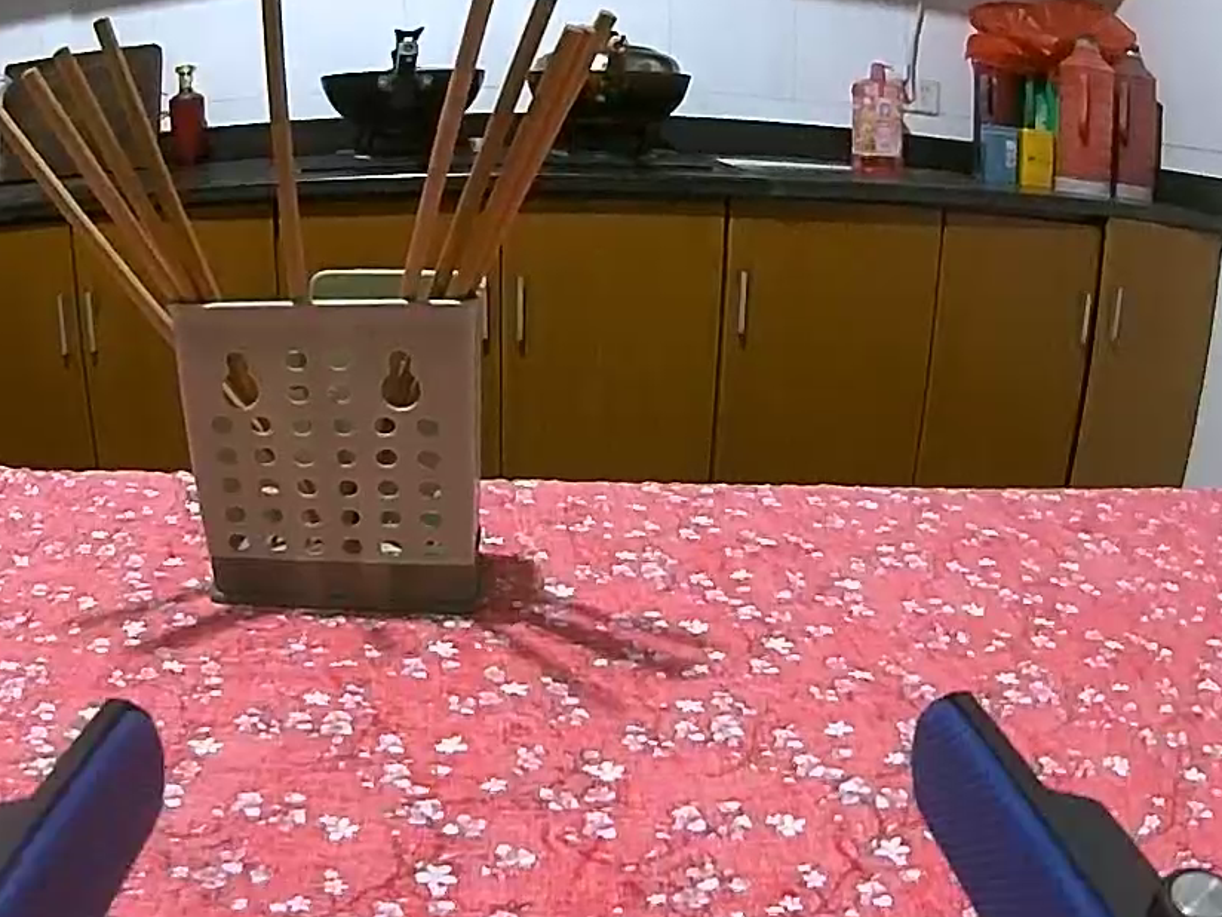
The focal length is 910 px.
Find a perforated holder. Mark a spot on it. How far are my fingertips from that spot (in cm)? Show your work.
Where the fingertips would meet: pixel (548, 707), depth ≈ 12.9 cm
Perforated holder: pixel (334, 416), depth ≈ 37.7 cm
Ahead = object depth - fingertip depth = 37.7 - 12.9 = 24.8 cm
Right of the fingertips ≈ -8.8 cm
Down from the fingertips ≈ -5.3 cm
Straight-line distance = √(ahead² + right² + down²) = √(24.8² + (-8.8)² + (-5.3)²) = 26.8 cm
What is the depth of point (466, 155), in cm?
156.7
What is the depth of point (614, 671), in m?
0.37
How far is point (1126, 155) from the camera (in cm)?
168.1
